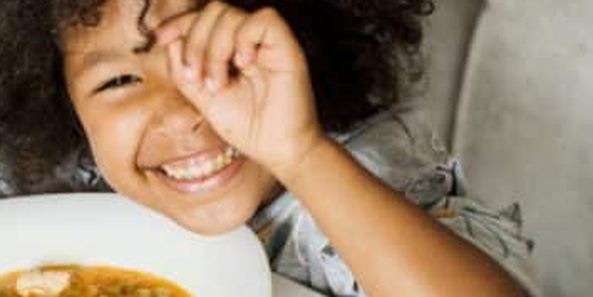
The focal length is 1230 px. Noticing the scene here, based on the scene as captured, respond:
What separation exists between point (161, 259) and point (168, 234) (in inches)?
0.8

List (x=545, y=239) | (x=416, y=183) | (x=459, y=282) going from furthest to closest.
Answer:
1. (x=545, y=239)
2. (x=416, y=183)
3. (x=459, y=282)

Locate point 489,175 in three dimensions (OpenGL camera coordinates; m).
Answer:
(0.19, -0.03, -1.23)

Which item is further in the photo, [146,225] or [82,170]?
[82,170]

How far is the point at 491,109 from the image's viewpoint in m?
1.19

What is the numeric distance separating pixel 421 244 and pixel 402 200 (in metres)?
0.03

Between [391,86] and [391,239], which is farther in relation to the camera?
[391,86]

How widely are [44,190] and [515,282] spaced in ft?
1.45

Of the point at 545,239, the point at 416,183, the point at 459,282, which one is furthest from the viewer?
the point at 545,239

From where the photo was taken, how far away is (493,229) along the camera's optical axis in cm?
94

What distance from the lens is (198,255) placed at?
0.92 metres

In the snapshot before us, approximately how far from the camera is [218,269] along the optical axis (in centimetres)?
90

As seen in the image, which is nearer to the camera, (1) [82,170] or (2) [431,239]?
(2) [431,239]

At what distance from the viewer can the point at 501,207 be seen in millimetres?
1214

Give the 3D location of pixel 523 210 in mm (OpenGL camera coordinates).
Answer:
(213, -58, -1190)

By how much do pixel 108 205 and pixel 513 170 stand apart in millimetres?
425

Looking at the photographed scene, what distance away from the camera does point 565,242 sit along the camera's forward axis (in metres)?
1.15

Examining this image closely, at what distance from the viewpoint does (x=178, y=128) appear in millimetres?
918

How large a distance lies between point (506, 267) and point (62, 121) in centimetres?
41

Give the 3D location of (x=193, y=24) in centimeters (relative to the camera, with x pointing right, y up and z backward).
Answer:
(-7, 9, -86)

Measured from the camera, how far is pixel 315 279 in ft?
3.28

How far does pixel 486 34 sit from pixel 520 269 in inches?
12.6

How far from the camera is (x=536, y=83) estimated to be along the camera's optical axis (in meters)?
1.13
